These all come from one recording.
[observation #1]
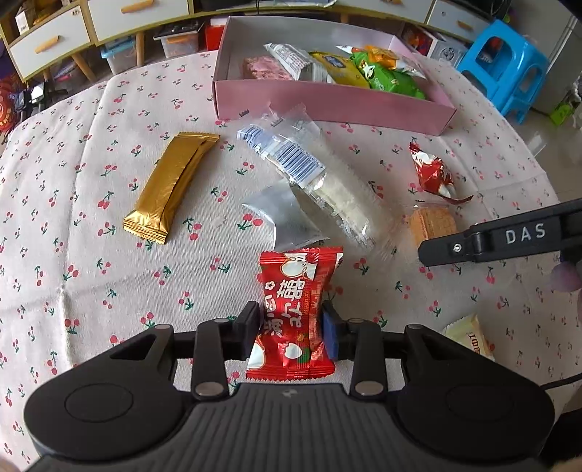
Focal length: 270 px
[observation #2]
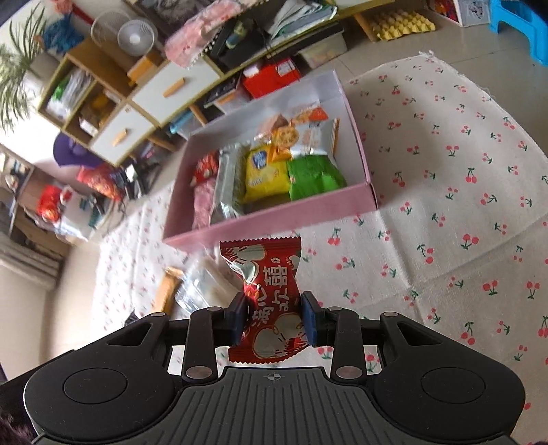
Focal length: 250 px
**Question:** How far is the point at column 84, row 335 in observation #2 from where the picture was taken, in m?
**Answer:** 1.156

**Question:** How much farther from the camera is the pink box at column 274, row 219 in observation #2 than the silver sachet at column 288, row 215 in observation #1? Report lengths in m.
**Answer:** 0.073

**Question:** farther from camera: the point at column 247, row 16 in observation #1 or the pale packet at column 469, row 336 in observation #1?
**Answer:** point at column 247, row 16 in observation #1

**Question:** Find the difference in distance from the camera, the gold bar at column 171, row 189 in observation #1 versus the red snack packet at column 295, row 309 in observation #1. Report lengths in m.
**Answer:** 0.043

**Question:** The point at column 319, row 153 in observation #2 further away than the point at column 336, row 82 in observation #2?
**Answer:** No

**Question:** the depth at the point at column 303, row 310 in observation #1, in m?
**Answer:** 0.136

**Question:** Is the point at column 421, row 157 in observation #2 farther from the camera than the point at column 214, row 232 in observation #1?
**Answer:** Yes

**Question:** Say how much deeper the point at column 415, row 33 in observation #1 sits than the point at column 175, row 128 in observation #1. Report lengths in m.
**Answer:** 0.737

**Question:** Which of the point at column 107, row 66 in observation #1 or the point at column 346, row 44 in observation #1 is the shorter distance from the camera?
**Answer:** point at column 346, row 44 in observation #1

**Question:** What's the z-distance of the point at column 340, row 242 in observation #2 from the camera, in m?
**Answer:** 0.230

